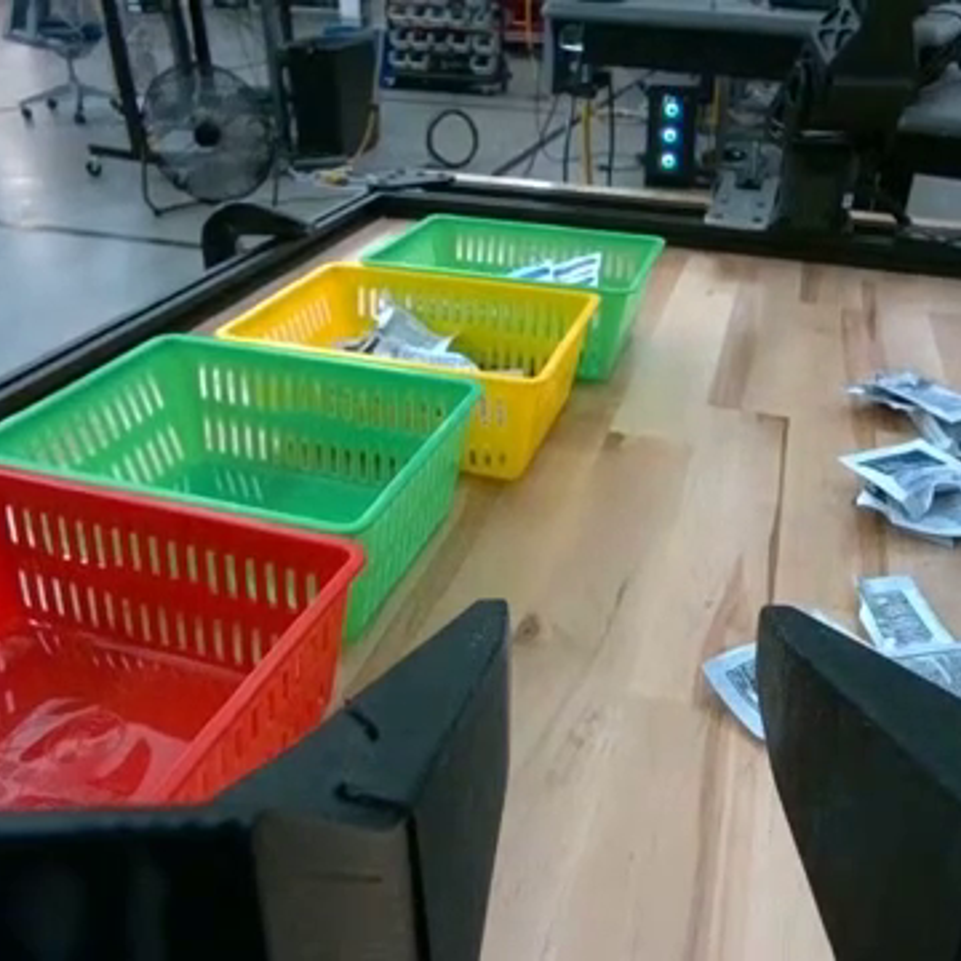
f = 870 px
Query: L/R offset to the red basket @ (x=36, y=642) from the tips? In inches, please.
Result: Left by 7.6 in.
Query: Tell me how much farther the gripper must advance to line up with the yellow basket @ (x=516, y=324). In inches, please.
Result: 14.7 in.
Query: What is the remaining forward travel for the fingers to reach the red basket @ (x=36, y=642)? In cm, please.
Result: 16.2 cm.
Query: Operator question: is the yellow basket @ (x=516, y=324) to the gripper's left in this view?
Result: Yep.
